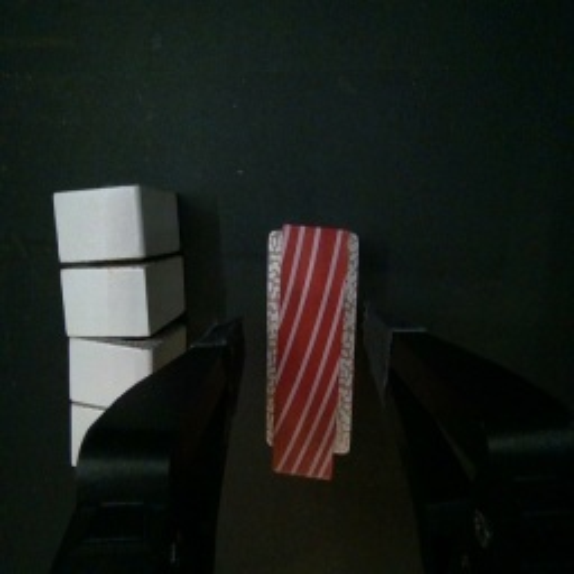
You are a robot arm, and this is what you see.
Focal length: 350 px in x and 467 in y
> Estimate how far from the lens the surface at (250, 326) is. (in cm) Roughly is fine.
roughly 16 cm
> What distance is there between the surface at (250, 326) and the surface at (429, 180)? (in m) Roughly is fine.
roughly 0.09 m
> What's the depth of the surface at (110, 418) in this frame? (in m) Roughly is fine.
roughly 0.08 m
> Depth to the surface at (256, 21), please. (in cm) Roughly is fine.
roughly 14 cm
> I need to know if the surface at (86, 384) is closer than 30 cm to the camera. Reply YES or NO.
YES
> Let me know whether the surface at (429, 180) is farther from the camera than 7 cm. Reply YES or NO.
YES
